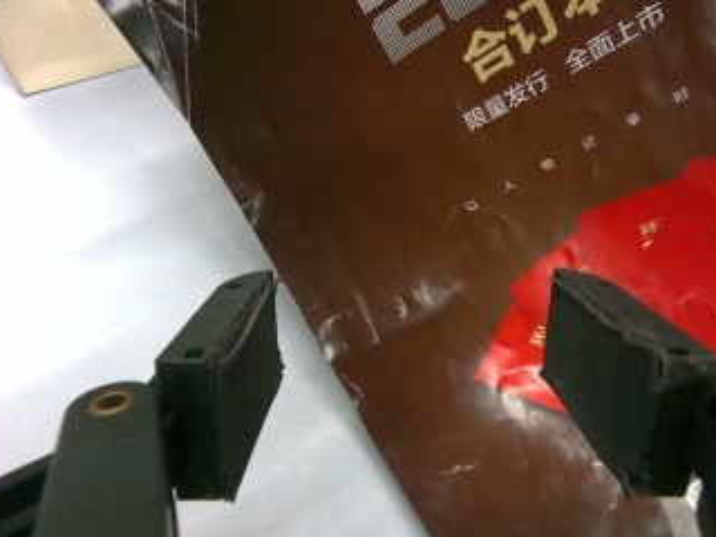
The camera sees the cover at pixel <406, 202> at a depth of 6.2 inches.
The distance from the camera to the spot at pixel <300, 34> is 5.9 inches.
In camera coordinates, the spot at pixel <88, 457> has a depth of 2.2 inches.
Along the camera's viewing axis, the spot at pixel <594, 296> is 3.4 inches out.
From where the picture was taken, the spot at pixel <314, 117> is about 6.2 inches away.
In terms of distance to the camera, between the spot at pixel <556, 171> and the spot at pixel <227, 488> the larger belongs to the spot at pixel <556, 171>.
